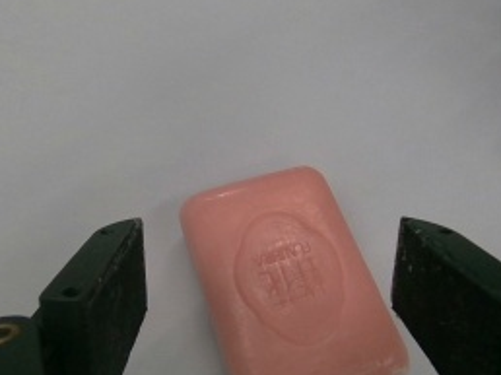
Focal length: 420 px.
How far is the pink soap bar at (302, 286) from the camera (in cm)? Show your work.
Actual span ≈ 5.0 cm
Edge pixels: (214, 320), (363, 264)
Span in the image = sqrt((363 - 214)^2 + (320 - 264)^2) = 159 px
Distance = focal length * actual span / span in the image = 420 * 5.0 / 159 = 13.2 cm
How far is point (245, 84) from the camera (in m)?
0.198
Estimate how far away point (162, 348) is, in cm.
14.8
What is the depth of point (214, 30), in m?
0.213
